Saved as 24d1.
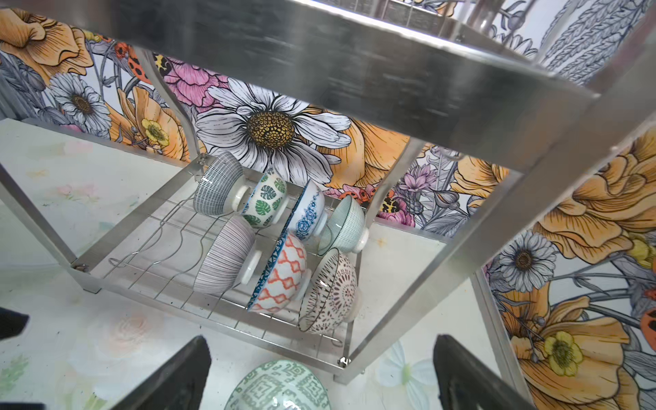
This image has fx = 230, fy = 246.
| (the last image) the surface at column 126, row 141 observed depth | 57.7 cm |
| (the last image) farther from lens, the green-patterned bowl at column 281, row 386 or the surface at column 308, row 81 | The green-patterned bowl at column 281, row 386 |
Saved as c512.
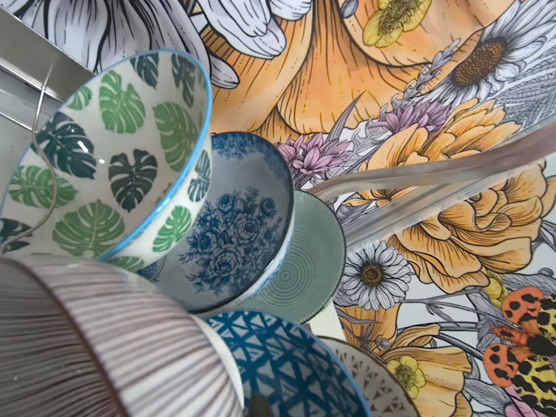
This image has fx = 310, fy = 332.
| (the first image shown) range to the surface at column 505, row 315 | 49.9 cm |
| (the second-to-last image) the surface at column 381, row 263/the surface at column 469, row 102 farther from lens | The surface at column 381, row 263 |
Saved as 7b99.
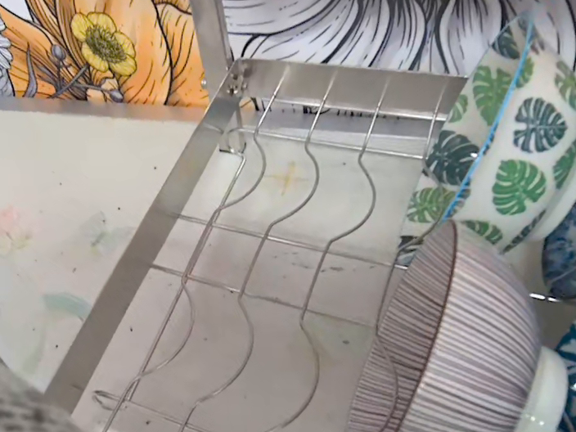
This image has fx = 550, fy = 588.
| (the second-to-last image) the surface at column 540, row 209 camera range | 53.1 cm |
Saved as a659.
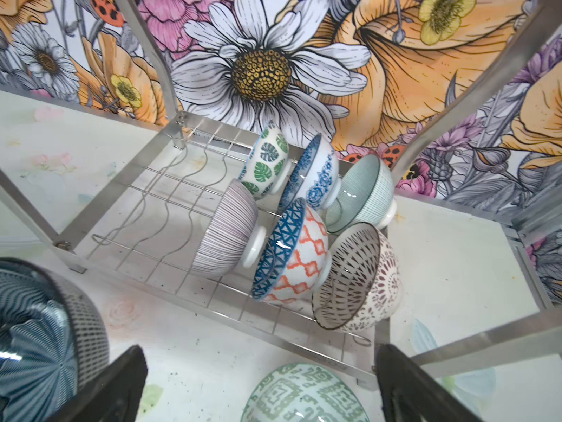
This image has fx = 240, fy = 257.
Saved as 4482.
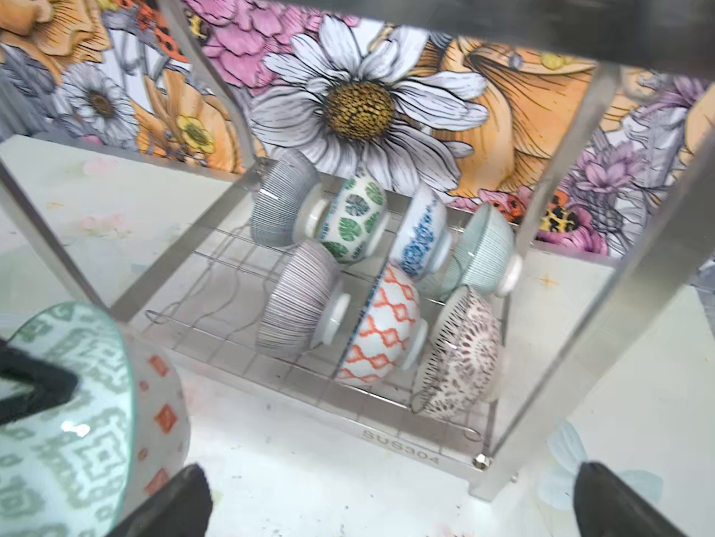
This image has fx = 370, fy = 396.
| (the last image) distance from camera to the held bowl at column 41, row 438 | 21.1 cm |
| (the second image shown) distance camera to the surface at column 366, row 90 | 37.8 cm |
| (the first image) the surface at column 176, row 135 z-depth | 54.0 cm |
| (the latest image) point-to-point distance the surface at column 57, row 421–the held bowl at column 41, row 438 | 0.9 cm |
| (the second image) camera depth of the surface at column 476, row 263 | 54.6 cm |
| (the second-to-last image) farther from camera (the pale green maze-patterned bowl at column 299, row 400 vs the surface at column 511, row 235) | The surface at column 511, row 235 |
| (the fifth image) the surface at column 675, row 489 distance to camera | 31.7 cm |
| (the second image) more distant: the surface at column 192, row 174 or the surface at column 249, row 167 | The surface at column 249, row 167 |
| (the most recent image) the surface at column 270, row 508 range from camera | 32.3 cm |
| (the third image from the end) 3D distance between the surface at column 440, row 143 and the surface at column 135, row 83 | 30.4 cm |
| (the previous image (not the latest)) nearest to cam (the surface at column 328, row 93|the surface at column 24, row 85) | The surface at column 328, row 93 |
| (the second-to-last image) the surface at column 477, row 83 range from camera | 24.4 cm |
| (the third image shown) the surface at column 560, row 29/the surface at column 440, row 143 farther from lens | The surface at column 560, row 29 |
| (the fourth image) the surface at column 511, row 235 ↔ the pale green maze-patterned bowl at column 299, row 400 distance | 51.7 cm |
